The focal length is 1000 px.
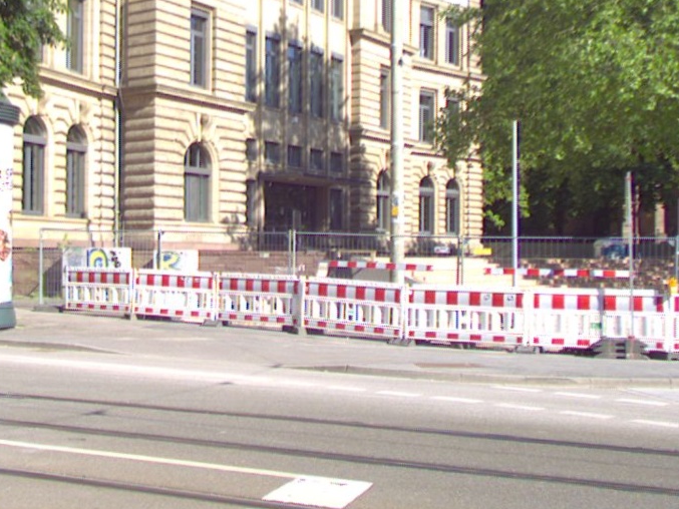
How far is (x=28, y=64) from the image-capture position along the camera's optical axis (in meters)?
20.3

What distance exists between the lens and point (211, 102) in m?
35.5

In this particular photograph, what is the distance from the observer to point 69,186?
32096 millimetres

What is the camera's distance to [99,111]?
33.2m

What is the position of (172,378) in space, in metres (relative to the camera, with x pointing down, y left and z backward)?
(1.54, 2.14, -12.66)

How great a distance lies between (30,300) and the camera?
91.1ft

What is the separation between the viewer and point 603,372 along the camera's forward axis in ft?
47.5

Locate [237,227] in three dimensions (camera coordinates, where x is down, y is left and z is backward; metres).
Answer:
(-0.99, 3.87, -37.56)

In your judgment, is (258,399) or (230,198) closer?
(258,399)

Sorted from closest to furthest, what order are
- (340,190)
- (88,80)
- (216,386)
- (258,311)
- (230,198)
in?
(216,386)
(258,311)
(88,80)
(230,198)
(340,190)

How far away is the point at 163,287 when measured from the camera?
71.4 feet

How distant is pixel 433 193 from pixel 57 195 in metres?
28.6

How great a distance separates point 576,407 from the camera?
36.5 feet

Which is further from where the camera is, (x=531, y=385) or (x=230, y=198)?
(x=230, y=198)

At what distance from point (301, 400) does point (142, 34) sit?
24957mm

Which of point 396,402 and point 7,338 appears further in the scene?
point 7,338

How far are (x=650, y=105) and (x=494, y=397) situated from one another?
21903 millimetres

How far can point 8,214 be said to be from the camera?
18903mm

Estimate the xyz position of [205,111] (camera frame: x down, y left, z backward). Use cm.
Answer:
(-500, 486, -3575)

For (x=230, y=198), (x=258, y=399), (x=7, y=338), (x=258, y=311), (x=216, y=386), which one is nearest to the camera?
(x=258, y=399)

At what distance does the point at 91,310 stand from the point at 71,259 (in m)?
4.84

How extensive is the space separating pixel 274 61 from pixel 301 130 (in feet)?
10.6

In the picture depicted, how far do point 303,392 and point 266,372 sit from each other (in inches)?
102
